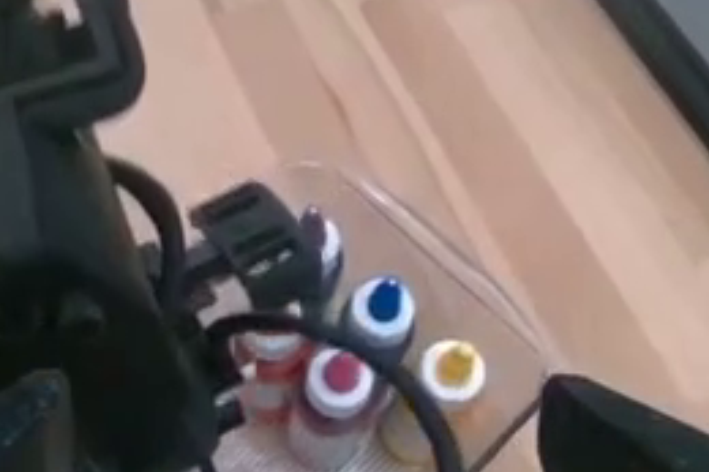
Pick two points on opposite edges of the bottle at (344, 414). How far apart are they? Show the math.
Physical size ~ 3.7 cm
Endpoints: (297, 399), (372, 424)
Size in pixels = sqrt((372 - 297)**2 + (424 - 399)**2) = 79 px
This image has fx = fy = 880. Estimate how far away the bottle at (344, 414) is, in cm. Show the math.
Depth = focal length * physical size / size in pixels = 880 * 3.7 / 79 = 41.2 cm
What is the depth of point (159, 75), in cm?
55.1
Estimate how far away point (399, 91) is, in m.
0.54
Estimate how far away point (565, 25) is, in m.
0.56
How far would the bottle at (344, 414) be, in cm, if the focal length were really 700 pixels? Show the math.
Depth = focal length * physical size / size in pixels = 700 * 3.7 / 79 = 32.8 cm
